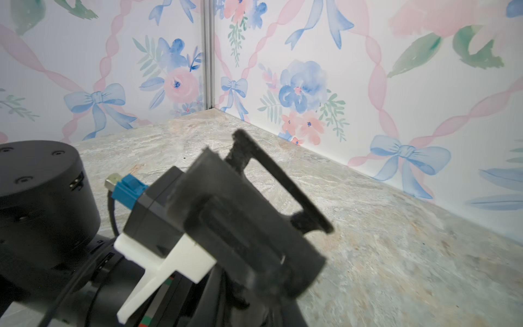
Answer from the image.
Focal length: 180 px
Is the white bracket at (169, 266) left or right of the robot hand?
Left.
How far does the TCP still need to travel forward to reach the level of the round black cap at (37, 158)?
Approx. 0.035 m.
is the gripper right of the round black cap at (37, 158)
Yes.
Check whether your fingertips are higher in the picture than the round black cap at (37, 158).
No.
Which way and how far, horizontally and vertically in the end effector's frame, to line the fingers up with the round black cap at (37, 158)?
0.128 m to the left and 0.042 m up.
